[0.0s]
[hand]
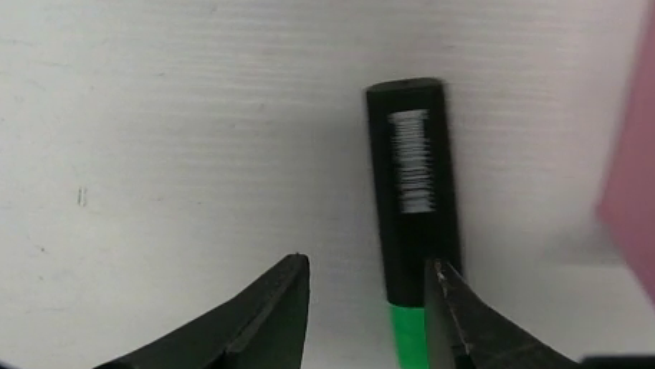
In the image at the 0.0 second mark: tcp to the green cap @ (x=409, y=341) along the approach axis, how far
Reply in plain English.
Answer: Along where the gripper points, the separation between its tips and the green cap @ (x=409, y=341) is 0.7 centimetres.
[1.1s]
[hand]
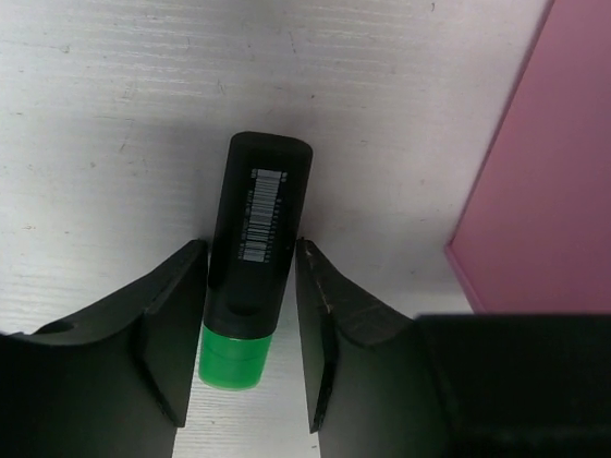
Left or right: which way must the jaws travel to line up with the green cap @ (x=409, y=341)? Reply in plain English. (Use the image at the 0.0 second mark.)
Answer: Aligning the TCP with the green cap @ (x=409, y=341) requires a shift to the right.
